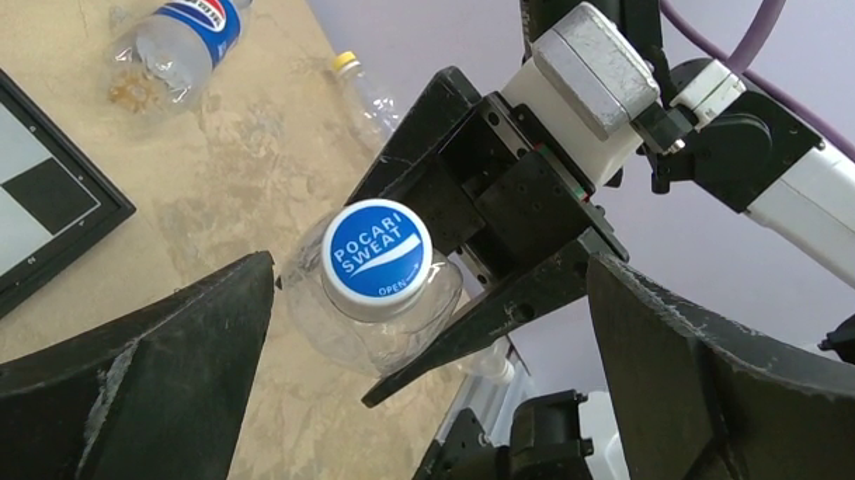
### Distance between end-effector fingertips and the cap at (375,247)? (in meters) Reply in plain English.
The separation between the fingertips and the cap at (375,247) measures 0.015 meters.

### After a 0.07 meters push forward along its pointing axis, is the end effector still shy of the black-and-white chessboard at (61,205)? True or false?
true

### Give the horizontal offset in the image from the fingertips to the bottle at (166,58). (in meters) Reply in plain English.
Taken left-right from the claw, the bottle at (166,58) is located 0.187 meters to the left.

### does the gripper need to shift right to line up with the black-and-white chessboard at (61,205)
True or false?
false

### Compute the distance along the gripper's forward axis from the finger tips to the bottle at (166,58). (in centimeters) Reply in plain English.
Counting only the direction the gripper points, the bottle at (166,58) is ahead of the jaw tips by 22.6 centimeters.

